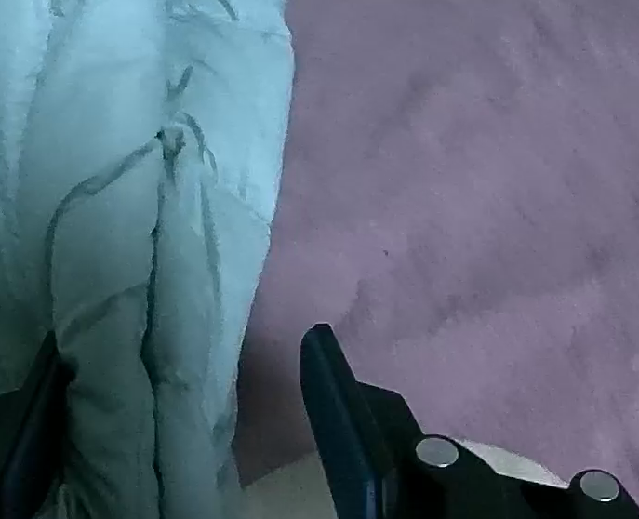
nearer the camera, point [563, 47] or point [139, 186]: Point [139, 186]
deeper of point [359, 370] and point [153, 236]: Point [359, 370]
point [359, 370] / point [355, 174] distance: 0.06 metres
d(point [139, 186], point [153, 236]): 0.01 metres
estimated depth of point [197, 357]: 0.10 metres
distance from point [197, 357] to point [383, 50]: 0.12 metres
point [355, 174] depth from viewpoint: 0.16 metres
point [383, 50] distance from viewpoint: 0.18 metres
